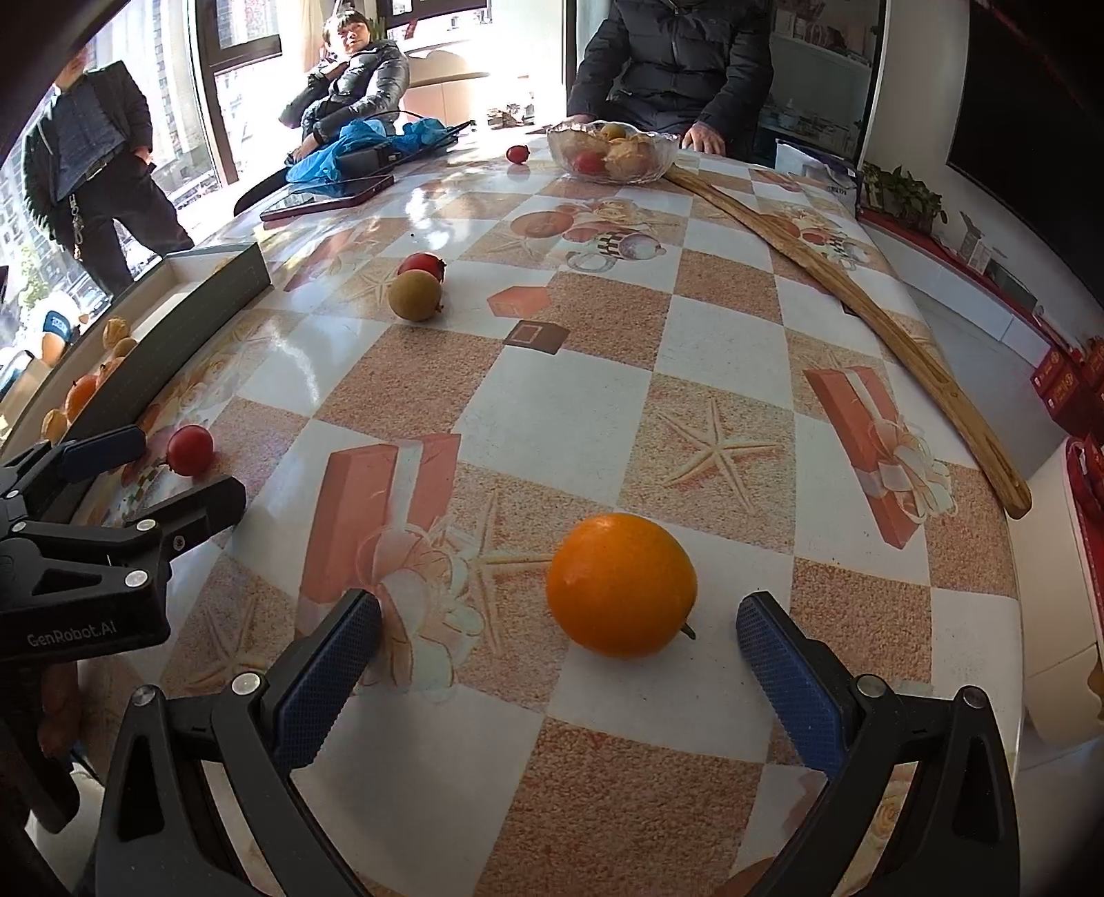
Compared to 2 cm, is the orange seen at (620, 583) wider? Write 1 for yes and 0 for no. 1
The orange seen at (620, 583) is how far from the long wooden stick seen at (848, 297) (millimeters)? 235 mm
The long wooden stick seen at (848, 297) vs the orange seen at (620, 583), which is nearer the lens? the orange
